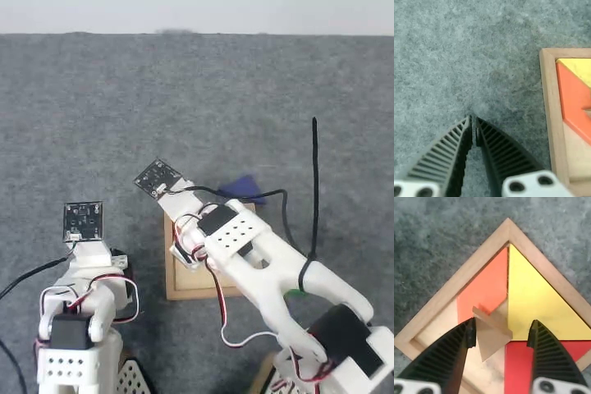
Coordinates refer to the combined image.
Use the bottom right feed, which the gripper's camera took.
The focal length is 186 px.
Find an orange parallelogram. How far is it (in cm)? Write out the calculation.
Pixel: (483, 289)
Edge pixels: (458, 319), (507, 270)
Span in pixels = sqrt((507 - 458)^2 + (319 - 270)^2) = 69 px
Physical span: about 5.2 cm
Depth = focal length * physical span / span in pixels = 186 * 5.2 / 69 = 14.0 cm
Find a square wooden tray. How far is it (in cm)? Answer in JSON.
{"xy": [433, 310], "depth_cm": 13.6}
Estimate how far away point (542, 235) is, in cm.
13.3
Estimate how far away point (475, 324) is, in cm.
12.6
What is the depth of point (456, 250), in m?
0.134
